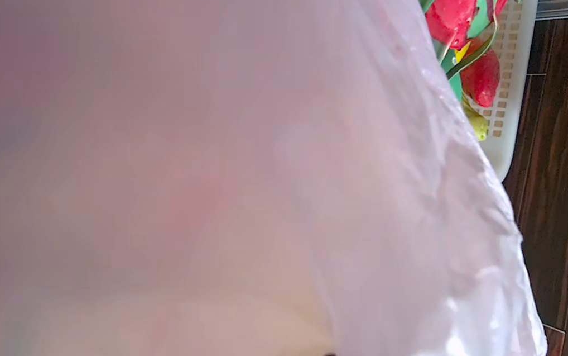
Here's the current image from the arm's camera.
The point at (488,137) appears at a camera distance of 395 mm.
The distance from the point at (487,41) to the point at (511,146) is 136 mm.
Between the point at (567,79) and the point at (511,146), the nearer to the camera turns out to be the point at (511,146).
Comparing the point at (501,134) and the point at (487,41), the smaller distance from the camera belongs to the point at (487,41).
